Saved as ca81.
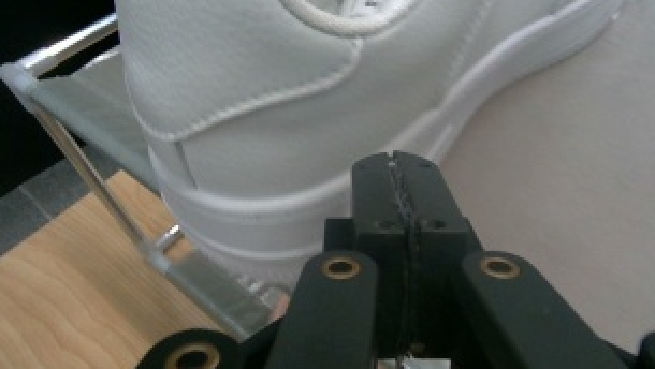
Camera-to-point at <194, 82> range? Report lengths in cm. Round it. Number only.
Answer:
10
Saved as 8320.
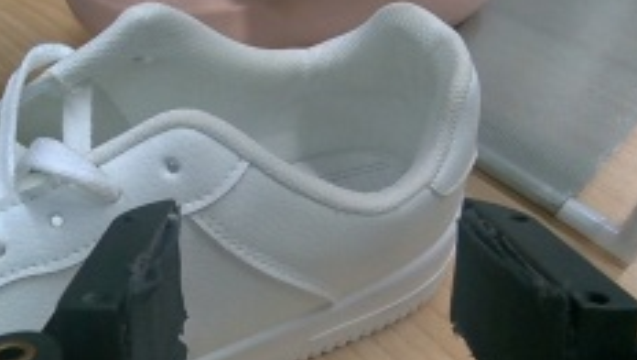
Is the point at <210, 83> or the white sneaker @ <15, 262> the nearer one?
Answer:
white sneaker @ <15, 262>
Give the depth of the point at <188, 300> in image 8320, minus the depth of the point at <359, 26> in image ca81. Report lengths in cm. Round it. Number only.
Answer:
6
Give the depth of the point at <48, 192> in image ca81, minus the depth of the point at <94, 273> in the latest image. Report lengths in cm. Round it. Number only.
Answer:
120
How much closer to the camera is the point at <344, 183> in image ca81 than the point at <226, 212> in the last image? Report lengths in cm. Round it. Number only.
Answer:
5
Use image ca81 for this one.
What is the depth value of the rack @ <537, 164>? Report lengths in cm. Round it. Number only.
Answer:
17
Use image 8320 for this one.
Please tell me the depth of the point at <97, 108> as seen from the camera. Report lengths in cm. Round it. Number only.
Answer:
17
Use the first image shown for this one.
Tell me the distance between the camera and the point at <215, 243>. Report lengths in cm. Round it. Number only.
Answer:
13
